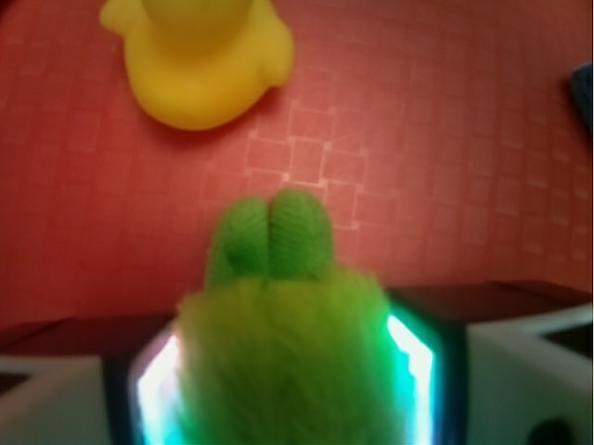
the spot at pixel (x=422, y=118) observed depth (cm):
7.9
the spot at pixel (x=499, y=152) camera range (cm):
8.1
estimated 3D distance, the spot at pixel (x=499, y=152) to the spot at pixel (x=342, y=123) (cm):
4.5
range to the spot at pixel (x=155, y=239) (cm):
7.3
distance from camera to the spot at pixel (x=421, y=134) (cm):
7.9
